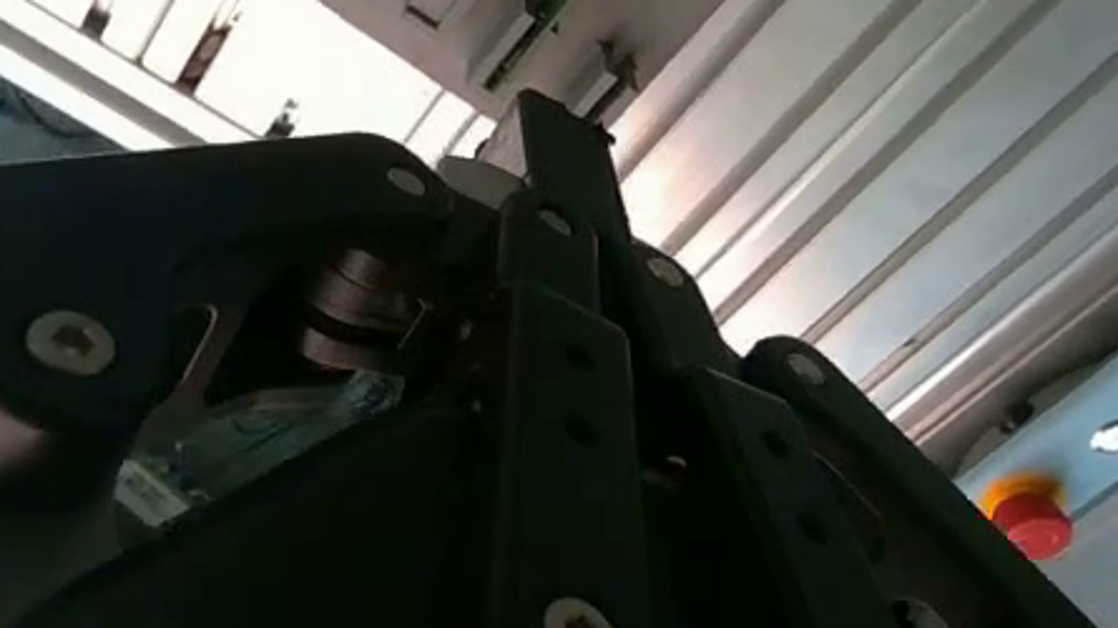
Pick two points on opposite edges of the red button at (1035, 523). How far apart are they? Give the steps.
Real size ≈ 3.0 cm
Endpoints: (1010, 497), (1063, 551)
Size in pixels = √((1063 − 1010)² + (551 − 497)²) = 76 px
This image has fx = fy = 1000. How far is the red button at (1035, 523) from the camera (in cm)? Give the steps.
Distance from the camera = focal length × real size ÷ size in pixels = 1000 × 3.0 ÷ 76 = 39.5 cm
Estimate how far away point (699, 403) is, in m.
0.101
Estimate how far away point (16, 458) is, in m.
0.070
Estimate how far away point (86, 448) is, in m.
0.071
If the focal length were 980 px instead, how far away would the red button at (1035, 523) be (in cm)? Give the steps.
Distance from the camera = focal length × real size ÷ size in pixels = 980 × 3.0 ÷ 76 = 38.7 cm
